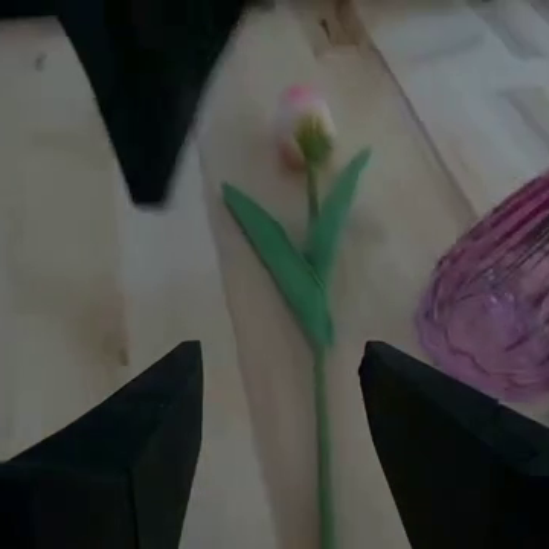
1. Find the left/right offset of the green stem seen at [325, 494] relative to the tips of the gripper.
Right 20 millimeters.
2. Does the pink bud seen at [302, 107] appear on the right-hand side relative to the gripper? Write 1 for yes and 0 for no.
1
3. How far should the end effector advance along its axis to be level with the pink bud seen at [302, 107]?
214 millimeters.
4. From the end effector's own viewpoint, up or down to point at the pink bud seen at [302, 107]?
Up.
